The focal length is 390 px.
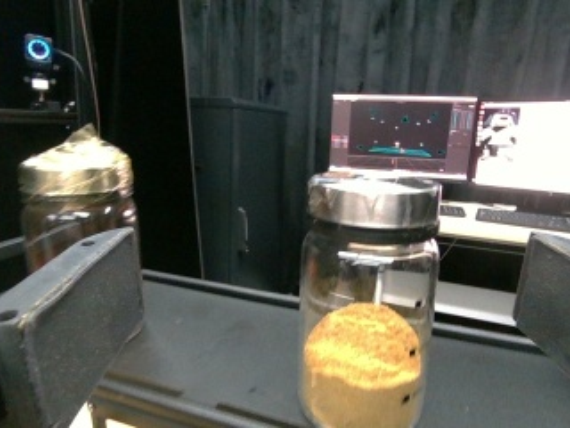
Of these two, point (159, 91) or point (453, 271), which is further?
point (453, 271)

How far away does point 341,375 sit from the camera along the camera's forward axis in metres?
0.153

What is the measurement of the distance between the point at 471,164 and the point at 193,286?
1.756m

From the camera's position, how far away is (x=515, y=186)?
5.418 feet

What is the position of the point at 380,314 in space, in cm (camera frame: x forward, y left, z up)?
(14.6, -3.6, -3.8)

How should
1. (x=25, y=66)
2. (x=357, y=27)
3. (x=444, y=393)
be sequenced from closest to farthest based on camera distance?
(x=444, y=393) < (x=25, y=66) < (x=357, y=27)

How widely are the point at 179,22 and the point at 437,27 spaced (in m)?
1.284

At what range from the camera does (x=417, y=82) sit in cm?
194.9

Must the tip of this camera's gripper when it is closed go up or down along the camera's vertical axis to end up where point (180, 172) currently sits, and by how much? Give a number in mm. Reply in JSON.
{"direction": "up", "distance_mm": 155}

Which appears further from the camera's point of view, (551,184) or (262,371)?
(551,184)

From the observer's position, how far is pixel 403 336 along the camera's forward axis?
149mm

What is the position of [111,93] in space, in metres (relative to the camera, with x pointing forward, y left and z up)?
(1.403, 0.626, 0.434)

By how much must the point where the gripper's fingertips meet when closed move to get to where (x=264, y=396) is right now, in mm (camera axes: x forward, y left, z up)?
(68, 20, -79)

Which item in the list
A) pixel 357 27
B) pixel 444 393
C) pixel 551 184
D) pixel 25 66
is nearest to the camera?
pixel 444 393

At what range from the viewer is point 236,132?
1.556 m

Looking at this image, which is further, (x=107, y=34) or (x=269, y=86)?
(x=269, y=86)

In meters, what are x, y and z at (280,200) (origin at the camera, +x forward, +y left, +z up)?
(2.217, 0.025, 0.076)

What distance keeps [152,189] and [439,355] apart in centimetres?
136.1

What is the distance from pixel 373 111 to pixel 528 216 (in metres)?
0.817

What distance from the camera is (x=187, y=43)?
234.2 cm

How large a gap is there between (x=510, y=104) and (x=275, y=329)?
179.2cm

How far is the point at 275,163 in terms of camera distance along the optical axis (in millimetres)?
2062

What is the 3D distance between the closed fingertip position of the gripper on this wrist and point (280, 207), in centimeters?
211.5

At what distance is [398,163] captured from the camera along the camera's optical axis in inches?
73.02

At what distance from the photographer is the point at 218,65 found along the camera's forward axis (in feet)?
7.527

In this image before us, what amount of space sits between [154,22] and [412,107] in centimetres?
116.1

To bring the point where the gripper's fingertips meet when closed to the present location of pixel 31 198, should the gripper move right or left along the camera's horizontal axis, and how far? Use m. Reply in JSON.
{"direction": "left", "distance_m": 0.136}
